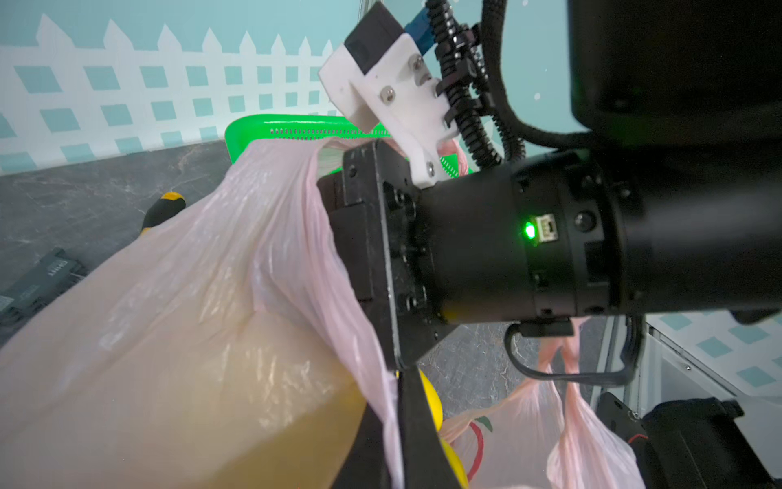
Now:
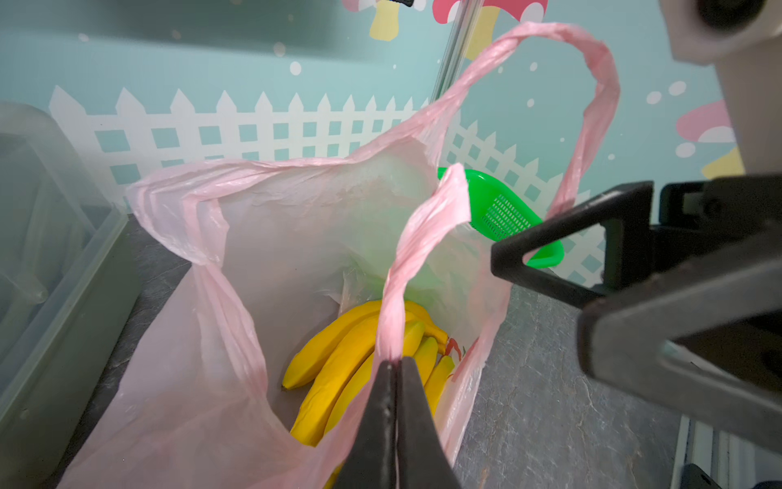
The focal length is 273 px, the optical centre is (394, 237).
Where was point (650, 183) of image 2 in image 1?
moved
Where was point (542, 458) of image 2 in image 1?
[463, 413]
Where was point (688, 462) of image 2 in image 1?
[604, 392]
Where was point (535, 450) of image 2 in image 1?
[456, 407]
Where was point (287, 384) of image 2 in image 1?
hidden
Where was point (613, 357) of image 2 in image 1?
moved
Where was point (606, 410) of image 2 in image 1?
[531, 354]
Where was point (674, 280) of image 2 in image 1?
moved
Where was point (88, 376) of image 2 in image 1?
out of view
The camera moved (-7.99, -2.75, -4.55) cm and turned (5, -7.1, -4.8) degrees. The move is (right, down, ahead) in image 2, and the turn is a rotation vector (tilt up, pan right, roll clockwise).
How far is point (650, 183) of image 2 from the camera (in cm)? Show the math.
Same point in image 1: it moved, so can't triangulate
Estimated depth ≈ 12.6 cm
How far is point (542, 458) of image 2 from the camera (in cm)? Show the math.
Same point in image 1: (463, 413)
Lens distortion: small, but non-square pixels can throw off triangulation
Estimated depth ≈ 32.5 cm
